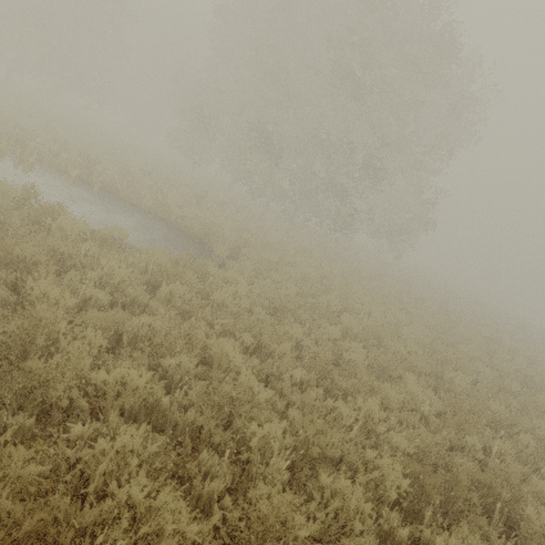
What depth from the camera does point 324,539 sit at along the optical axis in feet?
13.3

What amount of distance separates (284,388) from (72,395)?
2831 mm

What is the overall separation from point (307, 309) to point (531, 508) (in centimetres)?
606

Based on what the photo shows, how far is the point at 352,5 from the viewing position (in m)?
23.1

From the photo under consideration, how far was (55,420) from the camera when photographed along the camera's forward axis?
4.14 m

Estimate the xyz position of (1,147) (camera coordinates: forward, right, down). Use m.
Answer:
(12.77, -7.64, -3.61)

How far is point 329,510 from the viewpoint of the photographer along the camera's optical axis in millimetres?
4088

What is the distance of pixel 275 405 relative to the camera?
224 inches

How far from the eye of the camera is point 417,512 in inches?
189

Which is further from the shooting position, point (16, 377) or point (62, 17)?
point (62, 17)

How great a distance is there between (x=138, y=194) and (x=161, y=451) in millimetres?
13198

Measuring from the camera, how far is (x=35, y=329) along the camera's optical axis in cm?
477

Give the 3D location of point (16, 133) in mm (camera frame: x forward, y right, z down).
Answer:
(15002, -8542, -4731)

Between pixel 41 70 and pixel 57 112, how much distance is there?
6416 millimetres

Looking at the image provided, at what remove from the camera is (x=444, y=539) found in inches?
160

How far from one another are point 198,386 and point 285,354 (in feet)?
8.07

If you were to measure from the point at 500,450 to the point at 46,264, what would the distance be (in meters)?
8.60

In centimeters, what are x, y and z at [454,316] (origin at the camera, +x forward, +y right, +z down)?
(1953, 909, 220)

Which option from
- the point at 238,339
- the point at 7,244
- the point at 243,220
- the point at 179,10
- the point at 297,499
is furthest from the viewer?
the point at 179,10

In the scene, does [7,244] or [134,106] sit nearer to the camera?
[7,244]

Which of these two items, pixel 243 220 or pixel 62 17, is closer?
pixel 243 220

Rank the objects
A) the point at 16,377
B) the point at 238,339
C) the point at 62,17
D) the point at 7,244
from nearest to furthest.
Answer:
1. the point at 16,377
2. the point at 7,244
3. the point at 238,339
4. the point at 62,17
